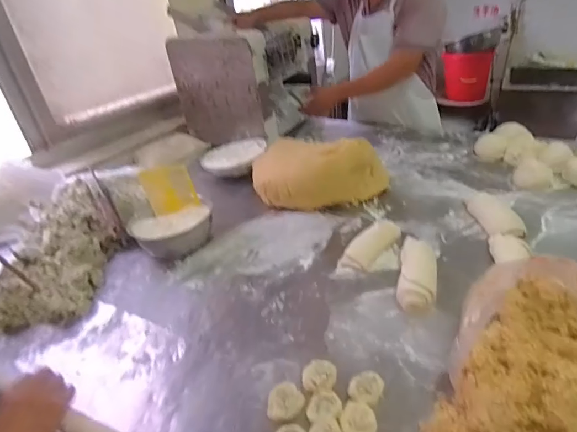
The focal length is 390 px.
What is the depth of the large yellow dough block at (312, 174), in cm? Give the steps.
Edges: (252, 174), (388, 174)
Real size ~ 36.4 cm
Apparent size = 388 - 252 = 136 px
Distance from the camera = focal length * real size / apparent size = 390 * 36.4 / 136 = 104.4 cm
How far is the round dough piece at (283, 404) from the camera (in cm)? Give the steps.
Edges: (286, 381), (286, 421)
Real size ~ 5.8 cm
Apparent size = 421 - 381 = 40 px
Distance from the camera = focal length * real size / apparent size = 390 * 5.8 / 40 = 56.5 cm
